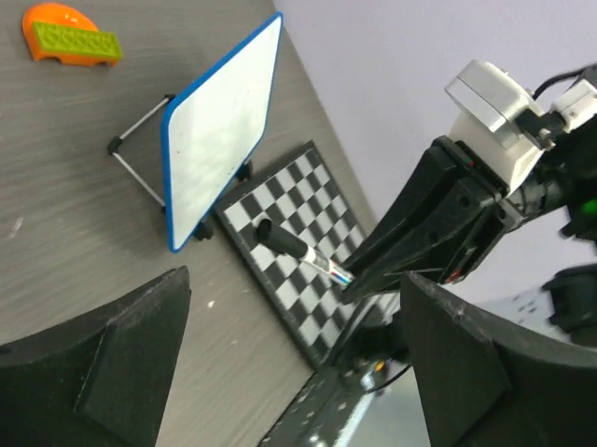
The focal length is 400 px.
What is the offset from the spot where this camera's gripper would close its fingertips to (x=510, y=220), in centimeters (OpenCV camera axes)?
(13.3, -2.1, 9.8)

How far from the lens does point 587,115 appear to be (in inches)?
8.58

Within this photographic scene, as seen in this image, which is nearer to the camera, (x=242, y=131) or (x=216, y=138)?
(x=216, y=138)

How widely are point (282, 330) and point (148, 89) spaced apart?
405mm

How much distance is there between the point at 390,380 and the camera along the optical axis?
767mm

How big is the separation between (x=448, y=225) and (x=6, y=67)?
0.482 m

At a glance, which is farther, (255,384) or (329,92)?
(329,92)

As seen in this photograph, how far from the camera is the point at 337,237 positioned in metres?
0.769

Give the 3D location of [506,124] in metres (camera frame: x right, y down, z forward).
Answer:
(0.112, -0.053, 0.215)

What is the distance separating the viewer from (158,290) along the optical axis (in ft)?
0.377

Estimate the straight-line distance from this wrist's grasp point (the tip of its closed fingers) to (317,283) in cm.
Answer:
54.6

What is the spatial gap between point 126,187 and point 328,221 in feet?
1.256

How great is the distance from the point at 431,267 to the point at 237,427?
370 millimetres

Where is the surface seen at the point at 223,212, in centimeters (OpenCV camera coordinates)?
(-10.8, -1.5, 58.0)

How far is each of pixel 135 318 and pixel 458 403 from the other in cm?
7.9

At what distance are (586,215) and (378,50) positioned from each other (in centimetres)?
64.0

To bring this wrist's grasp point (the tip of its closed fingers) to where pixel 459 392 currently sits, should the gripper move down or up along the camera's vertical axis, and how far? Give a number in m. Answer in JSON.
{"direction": "down", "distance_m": 0.020}

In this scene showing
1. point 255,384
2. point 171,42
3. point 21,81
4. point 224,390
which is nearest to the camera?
point 21,81

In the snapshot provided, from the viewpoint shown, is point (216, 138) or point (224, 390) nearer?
point (216, 138)

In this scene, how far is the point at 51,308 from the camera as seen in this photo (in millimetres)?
401

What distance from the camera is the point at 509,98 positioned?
0.211 m

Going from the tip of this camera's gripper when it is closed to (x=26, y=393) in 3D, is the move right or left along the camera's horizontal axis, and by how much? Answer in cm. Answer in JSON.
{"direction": "left", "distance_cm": 3.9}

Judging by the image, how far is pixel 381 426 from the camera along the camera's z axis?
28.97 inches

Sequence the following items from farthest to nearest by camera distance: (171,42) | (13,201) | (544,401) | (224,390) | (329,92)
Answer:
(329,92)
(171,42)
(224,390)
(13,201)
(544,401)

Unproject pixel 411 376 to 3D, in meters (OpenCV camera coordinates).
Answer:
(0.243, 0.329, 0.859)

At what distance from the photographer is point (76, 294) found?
422mm

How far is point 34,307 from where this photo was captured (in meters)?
0.390
